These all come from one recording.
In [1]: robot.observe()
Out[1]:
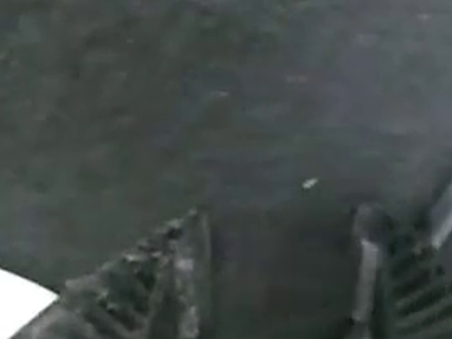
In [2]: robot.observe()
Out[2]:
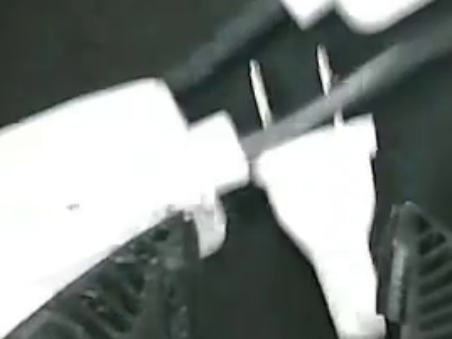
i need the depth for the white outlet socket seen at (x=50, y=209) 14.5 cm.
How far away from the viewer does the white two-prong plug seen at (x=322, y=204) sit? 14.5 cm.
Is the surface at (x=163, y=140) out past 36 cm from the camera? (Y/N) N.
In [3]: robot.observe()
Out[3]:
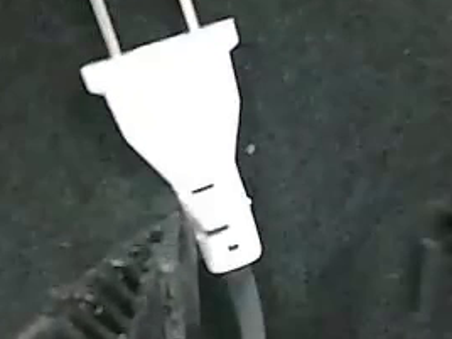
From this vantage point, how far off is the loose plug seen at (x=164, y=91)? 11.4 cm.
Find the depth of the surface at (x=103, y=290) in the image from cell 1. 10.9 cm.
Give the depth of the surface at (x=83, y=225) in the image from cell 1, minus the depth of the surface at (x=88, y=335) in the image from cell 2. 2.2 cm.
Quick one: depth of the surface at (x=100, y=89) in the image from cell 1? 11.5 cm.
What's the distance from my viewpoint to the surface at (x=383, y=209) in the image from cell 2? 14.9 cm.
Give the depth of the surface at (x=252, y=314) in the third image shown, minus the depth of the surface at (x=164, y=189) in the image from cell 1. 2.3 cm.
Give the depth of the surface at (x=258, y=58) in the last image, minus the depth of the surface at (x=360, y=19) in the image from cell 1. 2.3 cm.
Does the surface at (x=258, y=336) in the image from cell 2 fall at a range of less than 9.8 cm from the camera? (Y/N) N.
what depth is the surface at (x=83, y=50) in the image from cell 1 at 11.2 cm.
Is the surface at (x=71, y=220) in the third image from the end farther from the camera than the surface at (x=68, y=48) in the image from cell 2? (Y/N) N.
